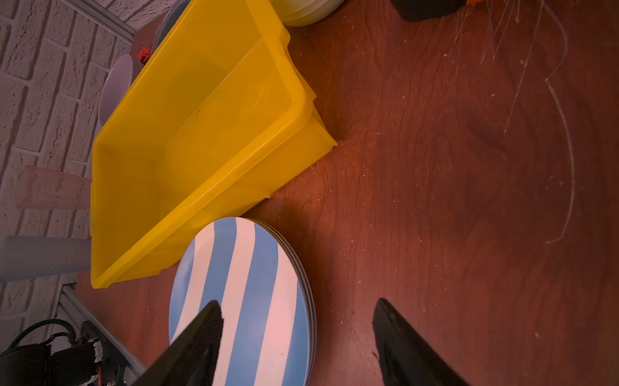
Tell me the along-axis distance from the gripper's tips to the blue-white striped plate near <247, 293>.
Approximately 10.7 cm.
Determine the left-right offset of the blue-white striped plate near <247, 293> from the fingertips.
Left 5.3 cm.
